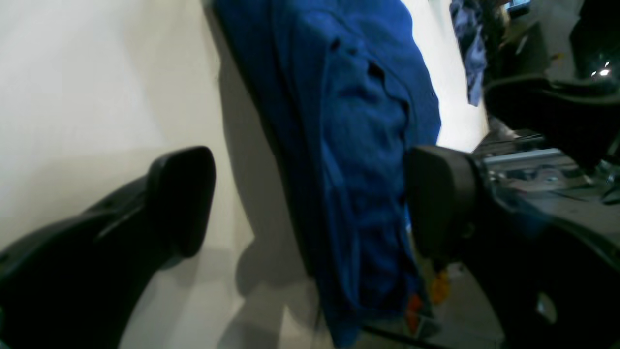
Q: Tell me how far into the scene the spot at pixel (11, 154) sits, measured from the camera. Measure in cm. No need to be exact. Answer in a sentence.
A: I'd estimate 7 cm.
